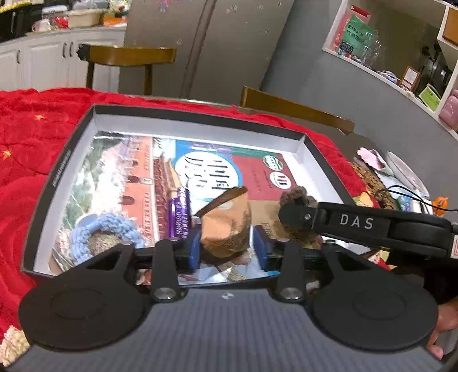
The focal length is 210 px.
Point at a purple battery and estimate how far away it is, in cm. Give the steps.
Pixel: (179, 213)
Endpoints: (168, 213), (190, 212)
Size in the image = √((190 - 168)² + (213 - 212)²) = 22 px
Real size ≈ 2.0 cm
Distance from the camera = focal length × real size / size in the image = 210 × 2.0 / 22 = 19.1 cm
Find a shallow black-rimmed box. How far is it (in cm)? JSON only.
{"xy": [75, 149], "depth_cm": 18.4}
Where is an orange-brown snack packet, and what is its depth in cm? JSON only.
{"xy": [225, 223], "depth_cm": 14.1}
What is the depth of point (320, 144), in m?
0.412
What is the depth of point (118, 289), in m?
0.056
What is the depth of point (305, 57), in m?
1.072
